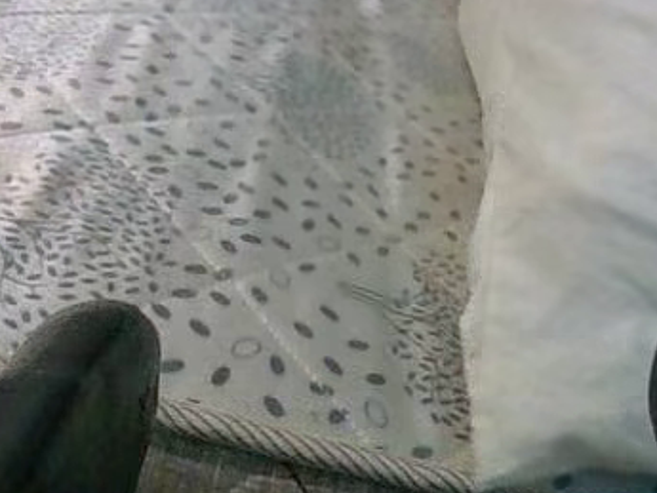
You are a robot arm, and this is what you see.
> Estimate the distance between the camera and the spot at (307, 453). Answer in centimeters.
approximately 24.4 cm
> What's the z-distance of the spot at (88, 419) from the camera, in centimeters?
approximately 7.5 cm
> Order the spot at (202, 244) and the spot at (558, 328) by distance to the camera: which is closest?
the spot at (558, 328)
> Which is closer to the camera if you compare the spot at (627, 337) and the spot at (385, 284)?
the spot at (627, 337)
> How far into the scene is the spot at (368, 465), counting from the camera, in centimeters?
approximately 24.9 cm
> need distance the spot at (385, 284) to the spot at (307, 453)
Answer in centimeters.
approximately 10.3 cm
> I want to know how far the spot at (88, 419) is from the spot at (627, 337). Answer in centimeters.
approximately 21.1 cm
